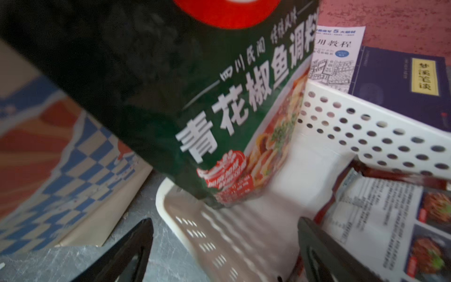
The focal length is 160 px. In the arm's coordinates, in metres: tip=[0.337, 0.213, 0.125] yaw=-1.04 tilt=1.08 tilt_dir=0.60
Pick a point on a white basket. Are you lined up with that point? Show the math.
White basket: pixel (366, 126)
Going straight down, the gripper lands at: (235, 242)
Error right in the picture ≈ 0.162 m
Error up in the picture ≈ 0.107 m
Picture right, in the arm's axes = (cos(yaw), sin(yaw)) = (cos(-1.04), sin(-1.04)) = (0.506, -0.862)
Picture up, in the arm's axes = (-sin(yaw), cos(yaw)) = (0.862, 0.506)
Move = error right × picture right + error up × picture up = 0.162 × (0.506, -0.862) + 0.107 × (0.862, 0.506) = (0.174, -0.086) m
Goal = tip + move = (0.337, 0.213) + (0.174, -0.086) = (0.511, 0.127) m
Distance to move = √(0.174² + (-0.086)²) = 0.194 m
Lined up (within 0.02 m)? 0.194 ≥ 0.02, so no
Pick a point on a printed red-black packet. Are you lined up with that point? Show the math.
Printed red-black packet: pixel (390, 219)
Going straight down, the gripper lands at: (235, 242)
Error right in the picture ≈ 0.144 m
Error up in the picture ≈ 0.014 m
Picture right, in the arm's axes = (cos(yaw), sin(yaw)) = (cos(-1.04), sin(-1.04)) = (0.506, -0.862)
Picture up, in the arm's axes = (-sin(yaw), cos(yaw)) = (0.862, 0.506)
Move = error right × picture right + error up × picture up = 0.144 × (0.506, -0.862) + 0.014 × (0.862, 0.506) = (0.085, -0.117) m
Goal = tip + move = (0.337, 0.213) + (0.085, -0.117) = (0.422, 0.096) m
Distance to move = √(0.085² + (-0.117)²) = 0.145 m
Lined up (within 0.02 m)? 0.145 ≥ 0.02, so no
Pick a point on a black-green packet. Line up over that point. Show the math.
Black-green packet: pixel (170, 85)
Going straight down, the gripper lands at: (235, 242)
Error right in the picture ≈ -0.015 m
Error up in the picture ≈ 0.041 m
Picture right, in the arm's axes = (cos(yaw), sin(yaw)) = (cos(-1.04), sin(-1.04)) = (0.506, -0.862)
Picture up, in the arm's axes = (-sin(yaw), cos(yaw)) = (0.862, 0.506)
Move = error right × picture right + error up × picture up = -0.015 × (0.506, -0.862) + 0.041 × (0.862, 0.506) = (0.028, 0.034) m
Goal = tip + move = (0.337, 0.213) + (0.028, 0.034) = (0.365, 0.247) m
Distance to move = √(0.028² + 0.034²) = 0.044 m
Lined up already (within 0.02 m)? 0.044 ≥ 0.02, so no
